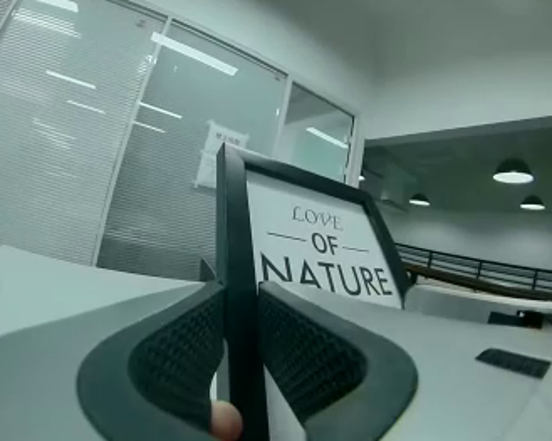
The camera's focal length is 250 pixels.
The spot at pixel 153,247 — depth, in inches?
66.7

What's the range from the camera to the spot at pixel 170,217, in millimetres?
1723

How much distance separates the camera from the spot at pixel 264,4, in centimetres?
179.7

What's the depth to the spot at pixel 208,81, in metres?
1.680

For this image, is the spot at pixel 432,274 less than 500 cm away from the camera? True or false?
True

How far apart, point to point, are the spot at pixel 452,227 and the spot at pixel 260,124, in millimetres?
6858

